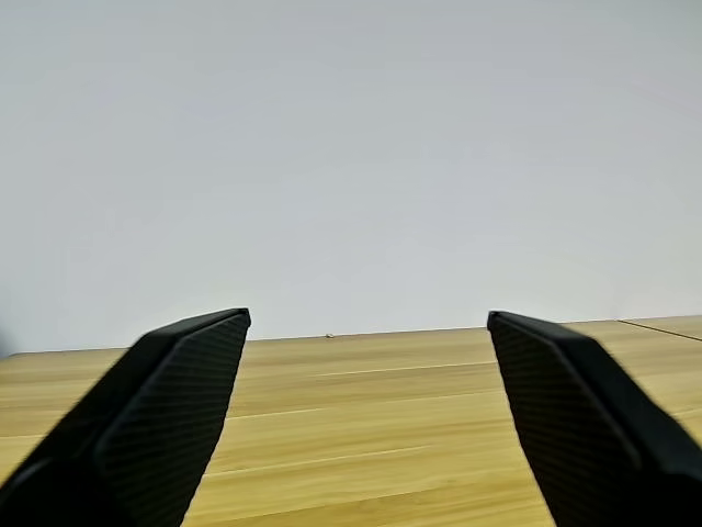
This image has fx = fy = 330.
range to the surface at (208, 349): 76 millimeters
depth of the surface at (17, 462): 373 millimeters
the surface at (176, 509) camera depth: 63 millimeters
the surface at (392, 384) depth estimate: 592 millimeters
estimated depth of the surface at (382, 437): 440 millimeters
estimated 3D distance, the surface at (7, 272) to the surface at (176, 509): 942 millimeters
